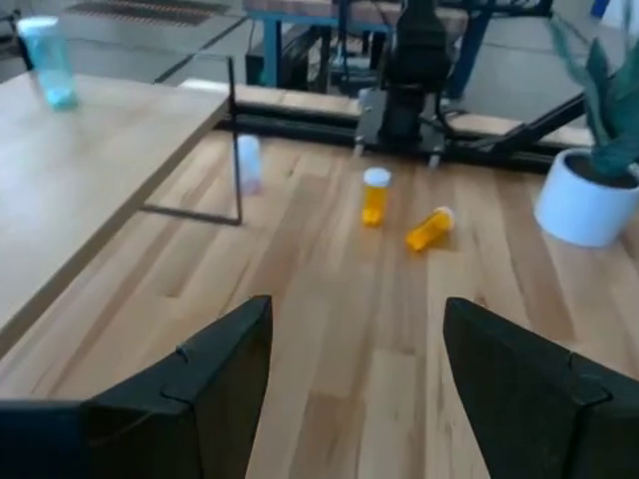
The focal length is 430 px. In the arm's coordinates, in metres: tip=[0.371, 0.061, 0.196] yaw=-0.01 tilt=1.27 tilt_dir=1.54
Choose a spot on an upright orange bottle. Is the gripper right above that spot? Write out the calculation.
Upright orange bottle: pixel (374, 197)
Where the gripper would land: below the picture
Error right in the picture ~ 0.050 m
Error up in the picture ~ 0.332 m
Picture right, in the arm's axes = (cos(yaw), sin(yaw)) = (cos(-0.01), sin(-0.01)) = (1.000, -0.010)
Picture up, in the arm's axes = (-sin(yaw), cos(yaw)) = (0.010, 1.000)
Move = error right * picture right + error up * picture up = 0.050 * (1.000, -0.010) + 0.332 * (0.010, 1.000) = (0.053, 0.332) m
Goal = tip + move = (0.371, 0.061) + (0.053, 0.332) = (0.424, 0.393) m
Length of the move = sqrt(0.053**2 + 0.332**2) = 0.336 m
Lined up (within 0.02 m)? 0.336 >= 0.02, so no
